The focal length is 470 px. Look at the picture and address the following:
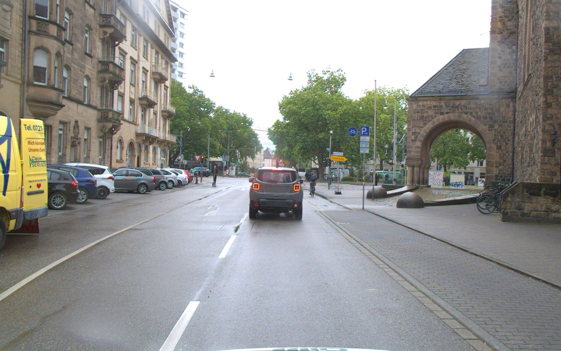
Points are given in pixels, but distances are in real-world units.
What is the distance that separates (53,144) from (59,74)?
440 cm

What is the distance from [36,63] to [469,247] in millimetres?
26274

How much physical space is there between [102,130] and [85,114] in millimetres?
3086

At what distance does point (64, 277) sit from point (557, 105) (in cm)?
1671

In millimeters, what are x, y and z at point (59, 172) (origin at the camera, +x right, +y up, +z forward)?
(-8084, 9, 16886)

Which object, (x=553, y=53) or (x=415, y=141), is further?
(x=415, y=141)

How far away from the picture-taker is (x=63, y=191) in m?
17.0

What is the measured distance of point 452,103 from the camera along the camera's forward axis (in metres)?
33.0

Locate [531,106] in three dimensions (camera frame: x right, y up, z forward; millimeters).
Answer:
(10804, 2765, 20732)

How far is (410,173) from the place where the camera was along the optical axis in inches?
1356

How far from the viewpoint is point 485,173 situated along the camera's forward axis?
32.4 m

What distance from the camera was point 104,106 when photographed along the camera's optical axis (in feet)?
129

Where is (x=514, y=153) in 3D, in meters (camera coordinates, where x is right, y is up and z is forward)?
(15.27, 1.23, 31.45)

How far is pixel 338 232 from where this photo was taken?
1235 cm

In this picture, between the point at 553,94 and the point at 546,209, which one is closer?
the point at 546,209

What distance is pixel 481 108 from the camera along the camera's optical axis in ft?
107

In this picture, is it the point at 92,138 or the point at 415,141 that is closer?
the point at 415,141

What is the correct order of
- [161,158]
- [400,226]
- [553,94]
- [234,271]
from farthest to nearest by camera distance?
[161,158], [553,94], [400,226], [234,271]

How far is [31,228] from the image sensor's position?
36.0 feet

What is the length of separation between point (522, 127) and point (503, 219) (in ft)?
38.9

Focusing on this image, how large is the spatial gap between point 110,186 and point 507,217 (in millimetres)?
17242

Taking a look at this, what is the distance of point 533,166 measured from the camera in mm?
19357

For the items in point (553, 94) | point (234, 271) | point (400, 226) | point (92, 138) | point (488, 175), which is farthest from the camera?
point (92, 138)
